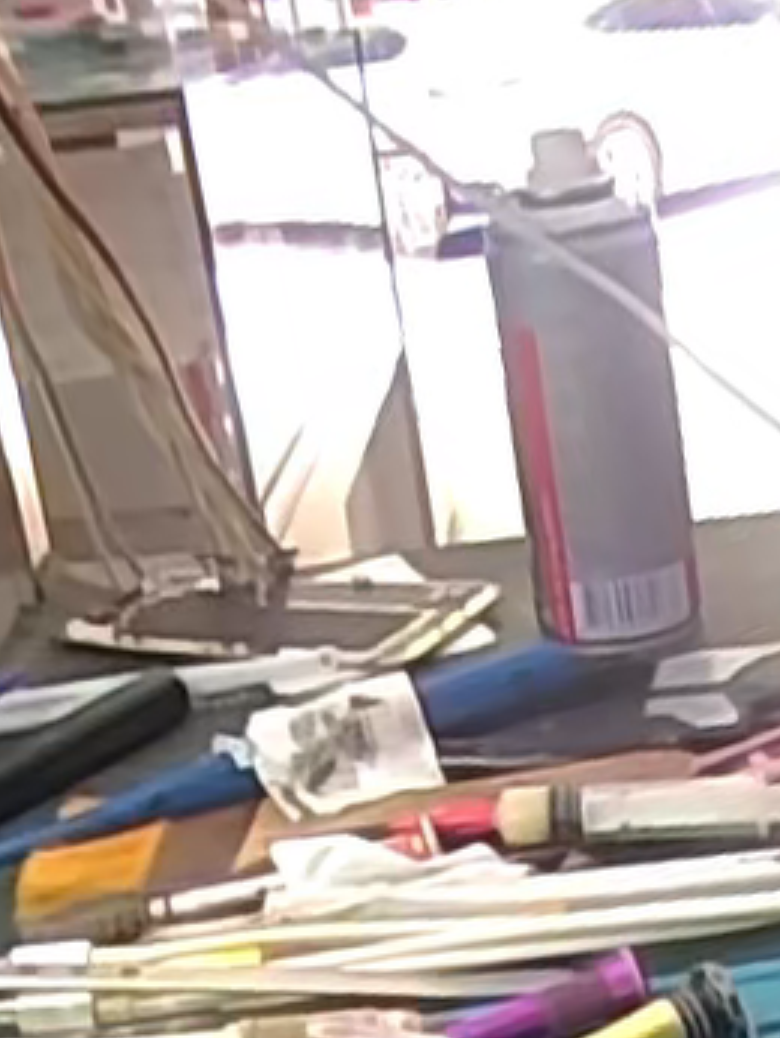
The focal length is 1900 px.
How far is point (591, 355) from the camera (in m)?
0.56
